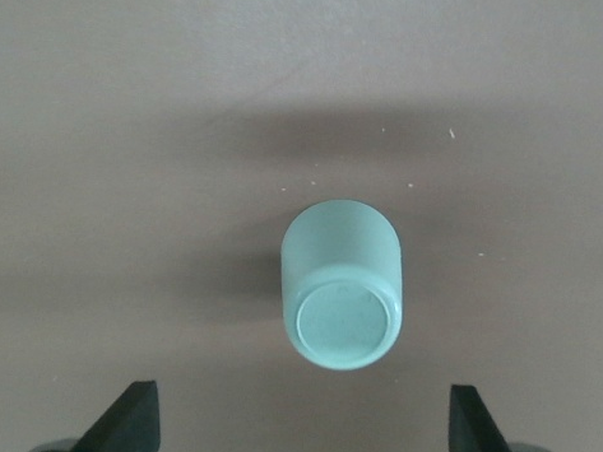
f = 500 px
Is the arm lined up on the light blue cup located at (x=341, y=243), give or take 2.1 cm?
No.
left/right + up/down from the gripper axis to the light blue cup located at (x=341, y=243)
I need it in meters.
0.011 m to the right and 0.036 m up.
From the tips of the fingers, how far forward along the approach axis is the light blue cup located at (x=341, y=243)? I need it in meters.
0.093 m.
